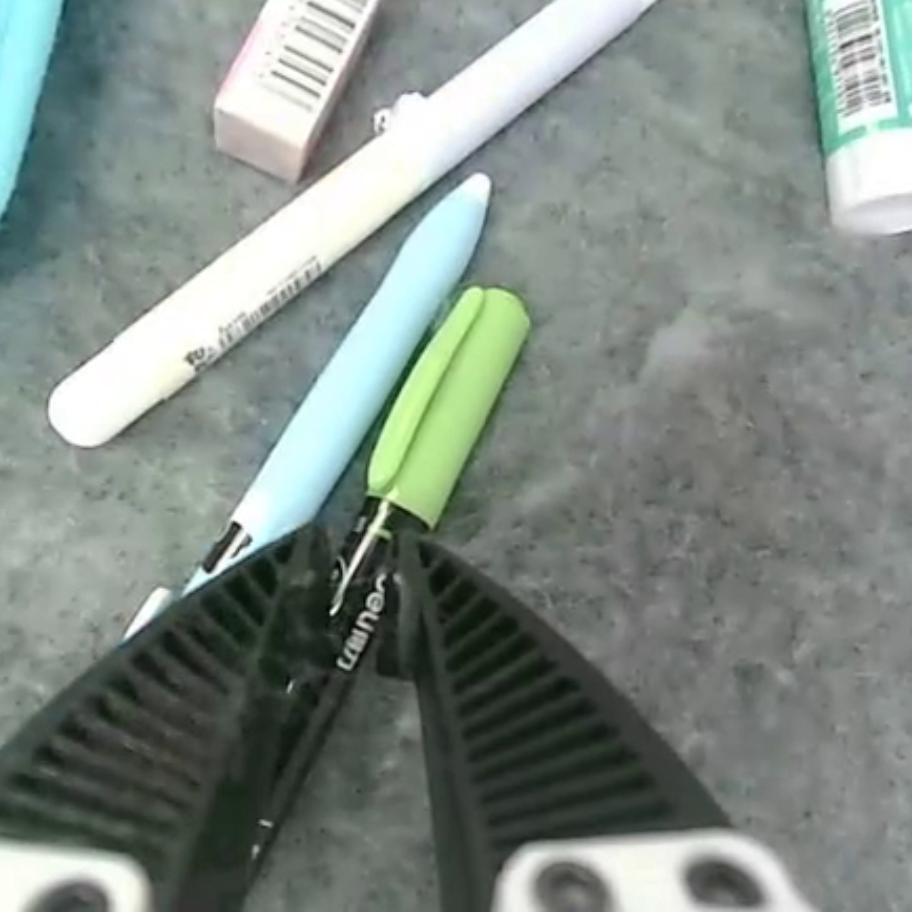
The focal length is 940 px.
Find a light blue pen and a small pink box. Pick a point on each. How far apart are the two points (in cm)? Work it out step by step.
Light blue pen: at (356, 379), depth ≈ 15.2 cm
Small pink box: at (320, 34), depth ≈ 16.2 cm
Difference across the image ≈ 5.9 cm
Depth difference = 16.2 - 15.2 = 1.0 cm
Total distance = √(difference across the image² + depth difference²) = √(5.9² + 1.0²) = 6.0 cm
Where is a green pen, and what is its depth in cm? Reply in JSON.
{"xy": [440, 410], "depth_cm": 15.0}
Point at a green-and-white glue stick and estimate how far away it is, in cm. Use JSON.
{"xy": [864, 59], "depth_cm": 17.5}
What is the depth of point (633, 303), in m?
0.170
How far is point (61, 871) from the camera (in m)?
0.070
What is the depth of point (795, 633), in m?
0.162
